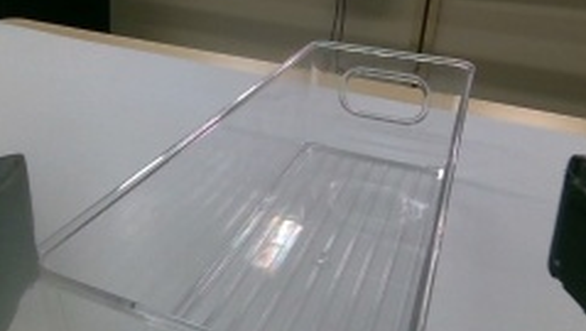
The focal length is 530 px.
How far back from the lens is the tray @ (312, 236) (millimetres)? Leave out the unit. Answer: 281
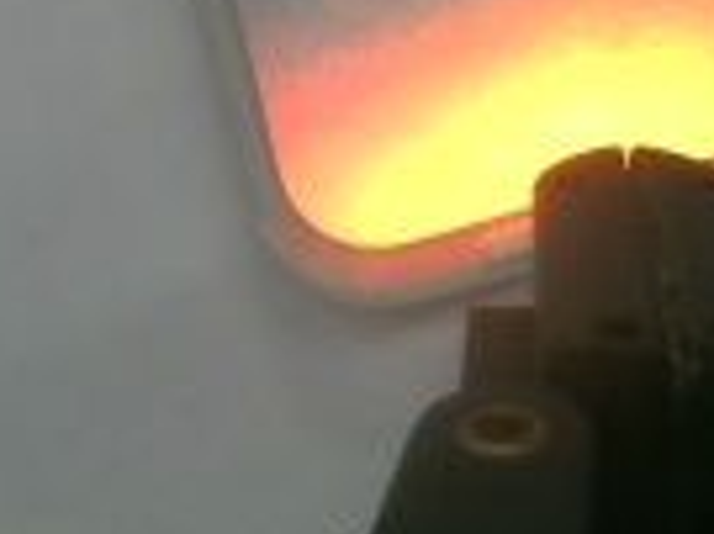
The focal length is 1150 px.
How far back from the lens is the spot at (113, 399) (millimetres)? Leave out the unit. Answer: 115
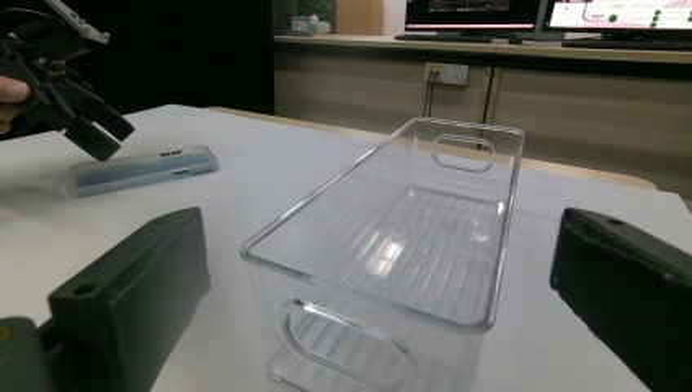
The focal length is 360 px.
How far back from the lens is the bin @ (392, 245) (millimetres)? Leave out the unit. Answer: 279
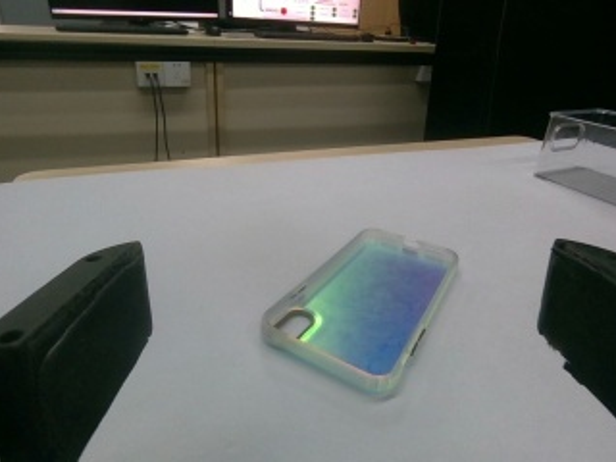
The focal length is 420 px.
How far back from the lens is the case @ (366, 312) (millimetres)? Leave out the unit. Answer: 248
